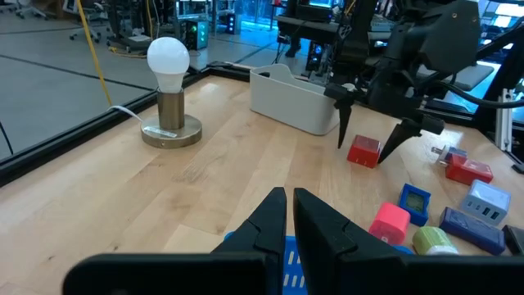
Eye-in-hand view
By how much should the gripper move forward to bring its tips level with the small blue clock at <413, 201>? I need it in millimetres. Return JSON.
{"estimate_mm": 213}

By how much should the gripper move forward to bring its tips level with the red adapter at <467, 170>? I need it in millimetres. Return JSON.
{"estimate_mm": 292}

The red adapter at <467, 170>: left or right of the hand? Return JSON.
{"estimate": "right"}

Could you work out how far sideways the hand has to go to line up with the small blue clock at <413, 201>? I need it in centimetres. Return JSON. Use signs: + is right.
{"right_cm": 19.0}

